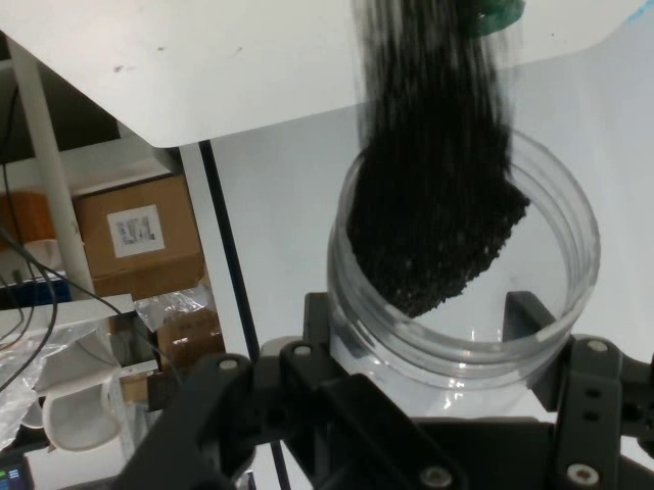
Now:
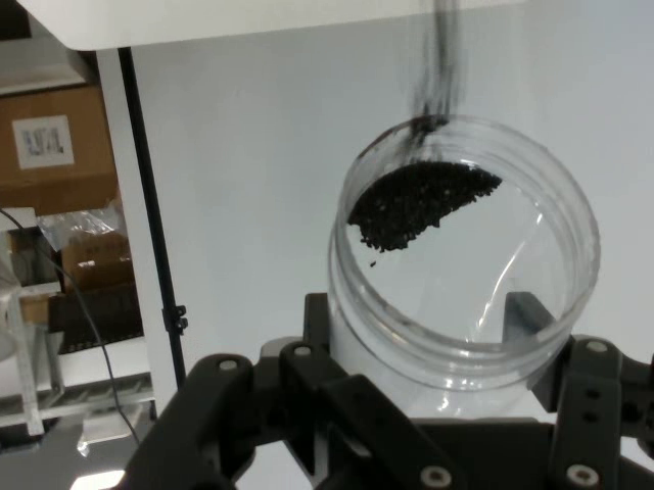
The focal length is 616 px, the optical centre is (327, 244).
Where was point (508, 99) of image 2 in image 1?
[581, 141]
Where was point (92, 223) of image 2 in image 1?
[184, 302]
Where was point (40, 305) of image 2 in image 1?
[139, 384]
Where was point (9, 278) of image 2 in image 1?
[109, 360]
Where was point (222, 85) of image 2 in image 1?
[294, 161]
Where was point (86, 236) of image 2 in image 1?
[179, 315]
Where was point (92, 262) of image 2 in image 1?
[185, 339]
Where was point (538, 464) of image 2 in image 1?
on the gripper
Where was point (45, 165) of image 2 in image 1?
[138, 252]
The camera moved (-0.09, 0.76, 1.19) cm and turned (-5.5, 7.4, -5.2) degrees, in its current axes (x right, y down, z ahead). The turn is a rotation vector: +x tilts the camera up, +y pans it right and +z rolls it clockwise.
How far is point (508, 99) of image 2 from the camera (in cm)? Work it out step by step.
Match in image 1: (581, 141)
Lens distortion: small
Without the rotation = (581, 141) rotated by (5.5, -7.4, 5.2) degrees = (507, 105)
Parallax in y = 105 - 99 = 6 px, too small to triangulate
Depth by eye ≈ 106.3 cm
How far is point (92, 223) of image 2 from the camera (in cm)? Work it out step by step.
Match in image 1: (184, 302)
Lens distortion: small
Without the rotation = (184, 302) rotated by (5.5, -7.4, 5.2) degrees = (96, 226)
Parallax in x = 96 - 92 = 4 px, too small to triangulate
Depth by eye ≈ 140.5 cm
